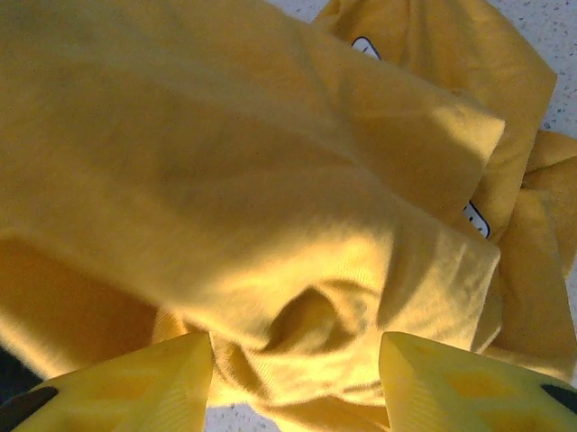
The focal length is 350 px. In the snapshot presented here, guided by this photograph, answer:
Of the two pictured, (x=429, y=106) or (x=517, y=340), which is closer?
(x=429, y=106)

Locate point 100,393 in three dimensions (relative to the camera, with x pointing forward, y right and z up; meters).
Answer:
(0.067, -0.036, -0.033)

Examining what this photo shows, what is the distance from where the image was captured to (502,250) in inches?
7.58

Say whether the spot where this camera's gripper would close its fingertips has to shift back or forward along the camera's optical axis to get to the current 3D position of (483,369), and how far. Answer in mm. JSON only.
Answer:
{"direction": "back", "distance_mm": 23}

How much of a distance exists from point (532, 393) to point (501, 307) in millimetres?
142

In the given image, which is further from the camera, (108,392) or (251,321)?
(251,321)

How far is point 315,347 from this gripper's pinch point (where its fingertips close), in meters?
0.013

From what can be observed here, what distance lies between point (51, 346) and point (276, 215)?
0.064 m

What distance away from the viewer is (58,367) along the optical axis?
86 millimetres

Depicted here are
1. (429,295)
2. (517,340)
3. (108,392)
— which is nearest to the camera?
(108,392)

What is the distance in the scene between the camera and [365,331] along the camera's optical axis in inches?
4.42

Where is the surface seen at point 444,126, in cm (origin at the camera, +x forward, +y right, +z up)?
(15.4, 6.8, 4.1)

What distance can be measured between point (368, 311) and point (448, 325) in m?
0.041

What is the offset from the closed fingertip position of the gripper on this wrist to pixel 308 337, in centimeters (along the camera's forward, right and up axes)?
(1.0, 0.4, 0.0)

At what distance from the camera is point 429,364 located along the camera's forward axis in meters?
0.072

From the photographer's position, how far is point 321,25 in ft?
0.802

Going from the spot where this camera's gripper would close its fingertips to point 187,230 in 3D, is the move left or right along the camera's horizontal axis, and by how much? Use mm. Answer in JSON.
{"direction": "left", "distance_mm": 25}

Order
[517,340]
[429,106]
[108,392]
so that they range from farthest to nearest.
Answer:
[517,340]
[429,106]
[108,392]

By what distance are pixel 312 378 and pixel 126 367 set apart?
0.060 m

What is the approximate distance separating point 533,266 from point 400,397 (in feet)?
0.507

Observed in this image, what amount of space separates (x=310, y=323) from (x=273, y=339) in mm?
12

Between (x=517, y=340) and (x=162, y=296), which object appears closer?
(x=162, y=296)

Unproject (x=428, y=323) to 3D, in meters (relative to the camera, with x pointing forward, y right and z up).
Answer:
(0.127, 0.050, -0.038)

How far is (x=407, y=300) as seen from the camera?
0.120 m

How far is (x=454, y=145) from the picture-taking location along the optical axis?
0.517ft

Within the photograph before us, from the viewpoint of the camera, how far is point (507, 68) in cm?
19.9

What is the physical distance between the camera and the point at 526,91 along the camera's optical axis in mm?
193
